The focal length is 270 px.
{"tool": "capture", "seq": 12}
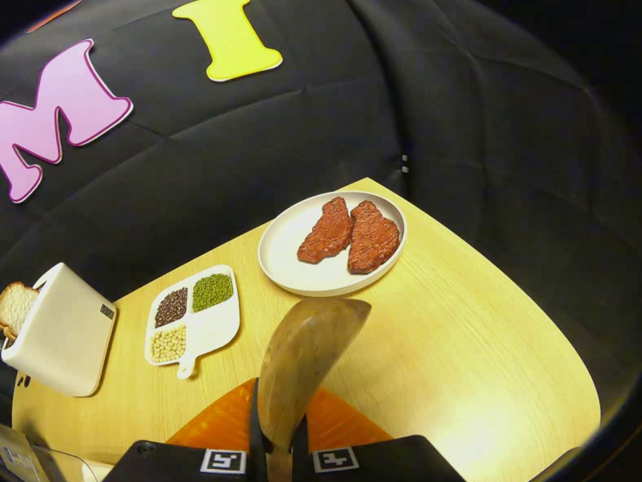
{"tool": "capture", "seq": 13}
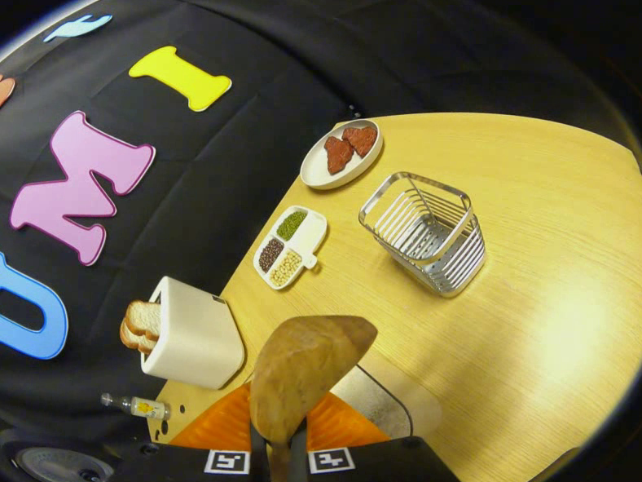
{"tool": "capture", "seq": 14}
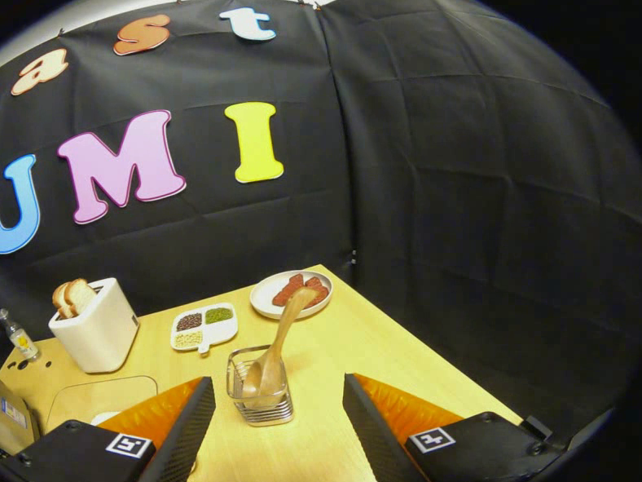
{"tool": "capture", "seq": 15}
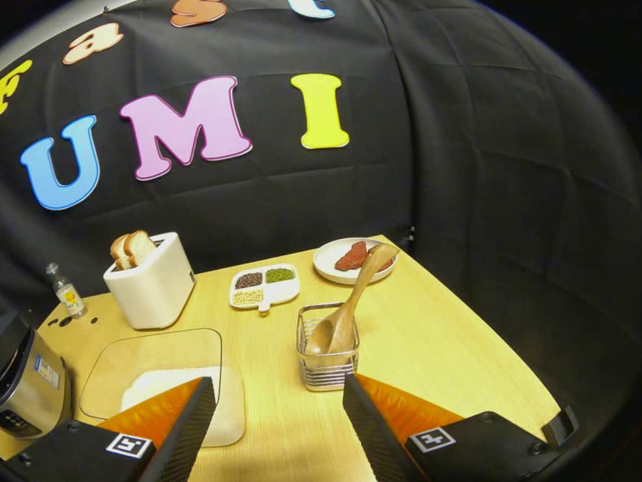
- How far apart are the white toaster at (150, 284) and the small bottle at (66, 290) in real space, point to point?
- 358 mm
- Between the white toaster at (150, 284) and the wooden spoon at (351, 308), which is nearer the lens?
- the wooden spoon
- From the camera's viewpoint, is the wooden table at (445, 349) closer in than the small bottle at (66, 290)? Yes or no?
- yes
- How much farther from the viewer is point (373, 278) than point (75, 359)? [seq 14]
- 723 mm
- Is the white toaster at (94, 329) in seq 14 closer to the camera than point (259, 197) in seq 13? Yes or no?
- yes
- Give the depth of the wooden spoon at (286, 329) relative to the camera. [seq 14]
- 291 mm
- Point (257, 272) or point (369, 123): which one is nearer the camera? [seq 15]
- point (257, 272)
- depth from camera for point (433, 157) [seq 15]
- 845 mm
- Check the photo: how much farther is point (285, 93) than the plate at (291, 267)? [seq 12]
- 140 mm
